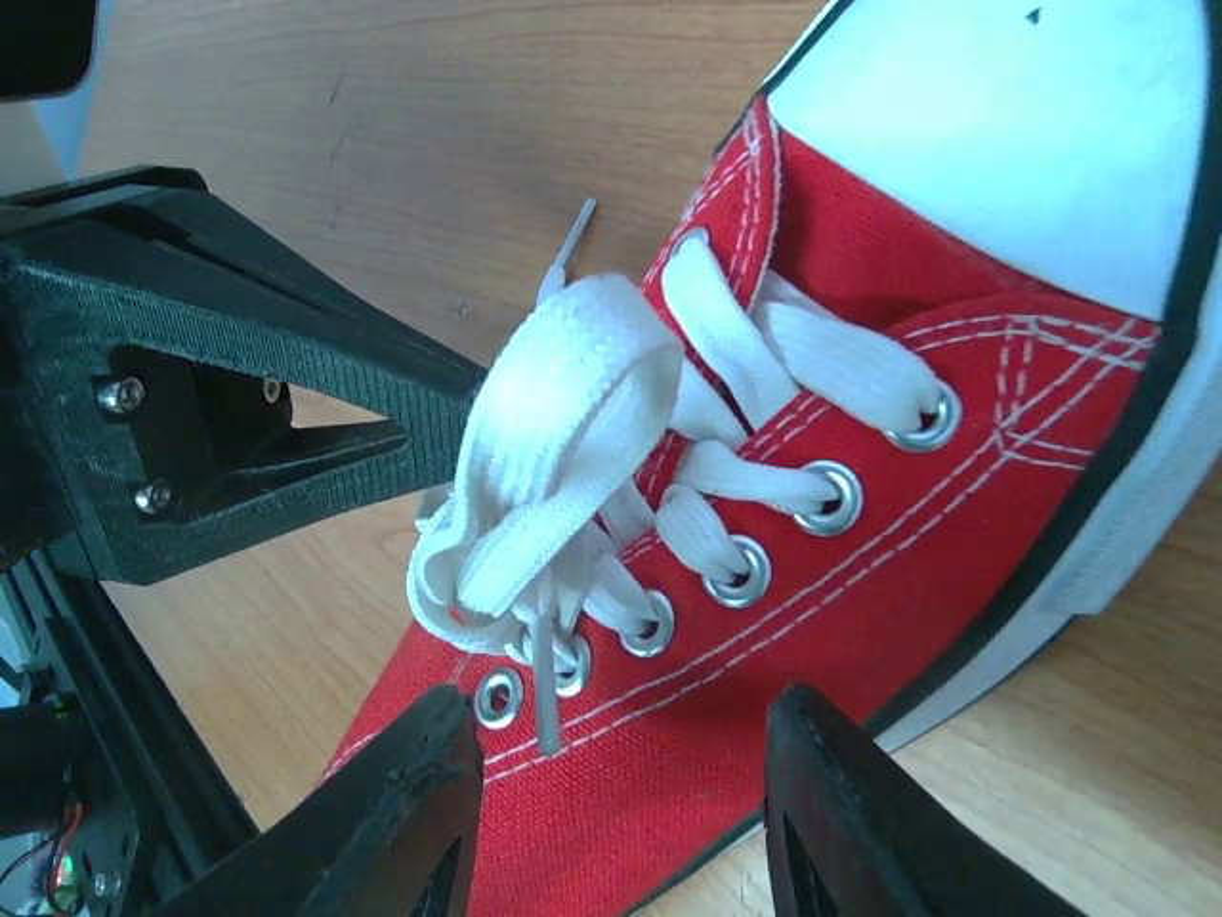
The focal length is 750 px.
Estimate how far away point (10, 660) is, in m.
0.484
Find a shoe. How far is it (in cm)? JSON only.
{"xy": [892, 415], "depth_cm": 9.4}
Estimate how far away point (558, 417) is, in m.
0.090
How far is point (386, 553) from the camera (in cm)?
23.8
